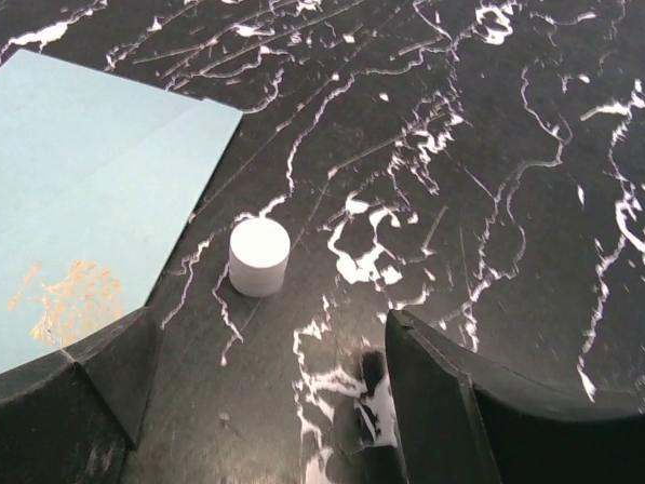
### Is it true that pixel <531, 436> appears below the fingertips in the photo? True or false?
True.

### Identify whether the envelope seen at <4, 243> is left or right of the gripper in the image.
Left for the envelope seen at <4, 243>.

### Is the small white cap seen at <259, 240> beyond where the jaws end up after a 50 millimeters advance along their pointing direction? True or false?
false

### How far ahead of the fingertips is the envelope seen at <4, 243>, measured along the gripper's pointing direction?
The envelope seen at <4, 243> is 2.8 centimeters ahead.

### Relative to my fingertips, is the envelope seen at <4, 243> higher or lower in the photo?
In the photo, the envelope seen at <4, 243> appears higher than the fingertips.

